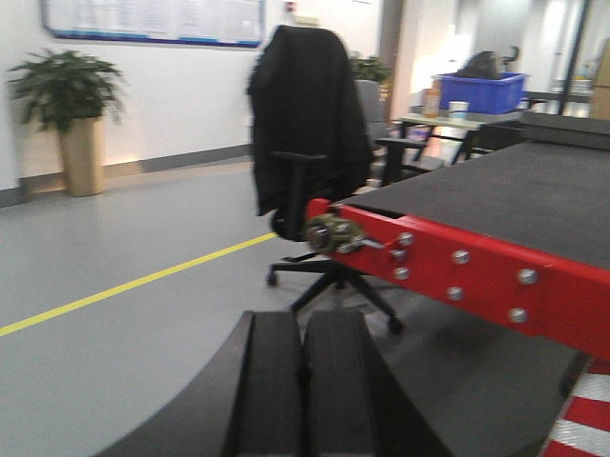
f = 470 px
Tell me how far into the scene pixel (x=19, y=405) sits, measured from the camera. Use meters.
1.499m.

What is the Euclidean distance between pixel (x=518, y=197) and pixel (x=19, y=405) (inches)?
62.0in.

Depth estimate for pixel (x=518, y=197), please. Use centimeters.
84.7cm.

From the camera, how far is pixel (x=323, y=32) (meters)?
1.414m.

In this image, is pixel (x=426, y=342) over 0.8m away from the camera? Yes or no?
Yes.

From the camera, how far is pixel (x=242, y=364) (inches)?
3.7in.

